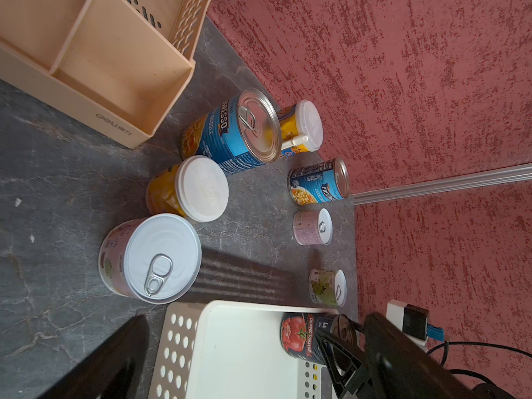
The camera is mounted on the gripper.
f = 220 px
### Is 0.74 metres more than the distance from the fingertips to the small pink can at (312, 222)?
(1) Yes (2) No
1

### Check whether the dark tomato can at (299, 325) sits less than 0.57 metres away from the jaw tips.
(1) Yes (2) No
1

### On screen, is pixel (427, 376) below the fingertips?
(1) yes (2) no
1

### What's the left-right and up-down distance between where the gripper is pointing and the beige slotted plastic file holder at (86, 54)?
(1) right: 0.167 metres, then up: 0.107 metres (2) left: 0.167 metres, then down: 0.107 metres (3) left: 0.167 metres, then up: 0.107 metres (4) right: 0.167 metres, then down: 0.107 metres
3

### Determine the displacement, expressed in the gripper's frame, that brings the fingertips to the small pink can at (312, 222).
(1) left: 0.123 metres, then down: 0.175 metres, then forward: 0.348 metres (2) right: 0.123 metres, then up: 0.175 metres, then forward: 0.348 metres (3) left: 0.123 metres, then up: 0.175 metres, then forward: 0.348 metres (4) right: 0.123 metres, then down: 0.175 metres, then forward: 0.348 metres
4

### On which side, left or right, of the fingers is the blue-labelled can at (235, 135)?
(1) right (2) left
2

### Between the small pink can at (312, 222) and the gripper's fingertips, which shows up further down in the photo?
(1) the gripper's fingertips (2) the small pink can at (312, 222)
1

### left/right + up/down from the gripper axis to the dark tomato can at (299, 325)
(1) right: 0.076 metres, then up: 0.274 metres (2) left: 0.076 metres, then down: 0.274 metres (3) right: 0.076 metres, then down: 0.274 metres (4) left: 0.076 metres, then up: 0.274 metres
3

